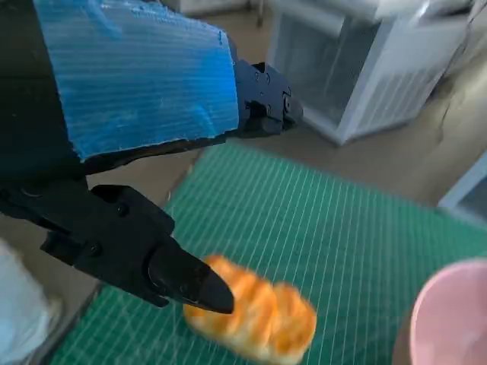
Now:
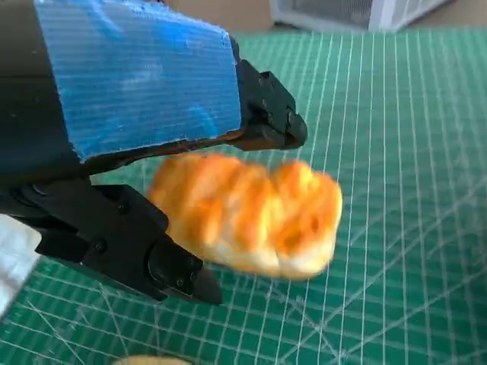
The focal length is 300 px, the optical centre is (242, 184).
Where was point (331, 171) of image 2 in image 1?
[305, 291]
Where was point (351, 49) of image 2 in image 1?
[331, 194]
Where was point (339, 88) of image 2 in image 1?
[319, 224]
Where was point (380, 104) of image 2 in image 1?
[343, 246]
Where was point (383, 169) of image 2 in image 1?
[339, 298]
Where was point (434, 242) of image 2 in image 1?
[361, 358]
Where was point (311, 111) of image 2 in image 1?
[298, 238]
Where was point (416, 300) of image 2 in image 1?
out of view
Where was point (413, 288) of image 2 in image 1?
out of view
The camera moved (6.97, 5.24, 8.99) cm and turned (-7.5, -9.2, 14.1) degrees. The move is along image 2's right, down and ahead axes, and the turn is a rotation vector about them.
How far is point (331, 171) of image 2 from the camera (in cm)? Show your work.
Match in image 1: (305, 291)
Lens distortion: small
Corrected for the turn = (305, 291) rotated by (7.5, 9.2, -14.1) degrees = (374, 229)
Shift in y = 229 - 171 = 58 px
Pixels from centre = 229 - 184 = 45 px
Depth = (focal length × move down - pixels from centre × move ahead) / shift = (300 × 5.24 - 45 × 8.99) / 58 = (1572 - 404.55) / 58 = 1167.45 / 58 = 20.1 cm
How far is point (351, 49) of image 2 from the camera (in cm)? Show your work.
Match in image 1: (331, 194)
Lens distortion: small
Corrected for the turn = (331, 194) rotated by (7.5, 9.2, -14.1) degrees = (382, 124)
Shift in y = 124 - 49 = 75 px
Pixels from centre = 124 - 184 = -60 px
Depth = (focal length × move down - pixels from centre × move ahead) / shift = (300 × 5.24 - (-60) × 8.99) / 75 = (1572 - (-539.4)) / 75 = 2111.4 / 75 = 28.2 cm
